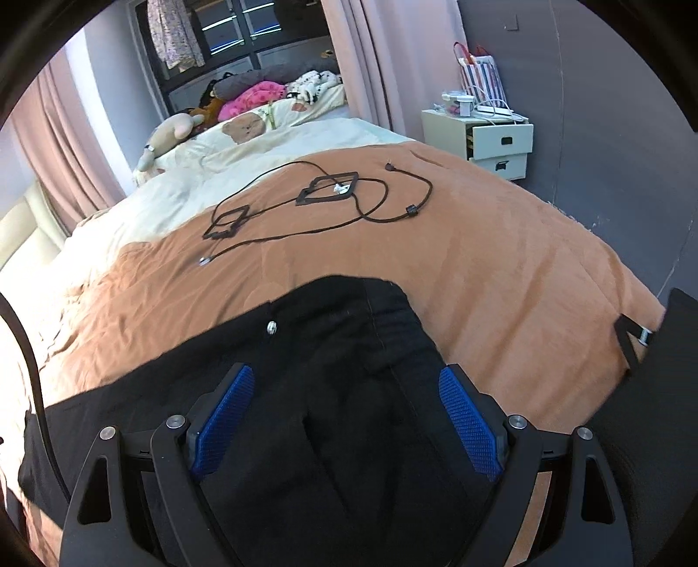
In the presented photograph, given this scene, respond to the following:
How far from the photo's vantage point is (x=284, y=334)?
0.799 feet

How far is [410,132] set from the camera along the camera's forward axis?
3.631ft

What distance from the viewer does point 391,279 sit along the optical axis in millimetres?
293

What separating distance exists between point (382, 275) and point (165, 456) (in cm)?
27.2

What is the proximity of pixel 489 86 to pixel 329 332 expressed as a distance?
1442 mm

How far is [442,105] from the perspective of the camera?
1037 millimetres

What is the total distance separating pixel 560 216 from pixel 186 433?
45.8cm

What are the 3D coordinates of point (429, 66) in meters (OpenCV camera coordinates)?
(0.371, -1.014, 0.907)

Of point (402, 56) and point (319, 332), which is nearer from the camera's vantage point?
point (319, 332)

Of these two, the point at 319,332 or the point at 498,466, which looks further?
the point at 319,332

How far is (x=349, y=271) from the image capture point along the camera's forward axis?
314 millimetres

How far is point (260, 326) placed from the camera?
25.0 cm

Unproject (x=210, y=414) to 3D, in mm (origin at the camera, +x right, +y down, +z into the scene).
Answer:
(-43, 39, 70)

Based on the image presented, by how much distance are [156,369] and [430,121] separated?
1343 mm

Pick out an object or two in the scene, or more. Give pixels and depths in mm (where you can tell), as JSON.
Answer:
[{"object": "white nightstand", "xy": [497, 144]}, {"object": "cream duvet", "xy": [183, 191]}, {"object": "metal button", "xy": [271, 326], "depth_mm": 249}]

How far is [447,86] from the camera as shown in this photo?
974 mm

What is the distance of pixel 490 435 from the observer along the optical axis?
0.198 feet
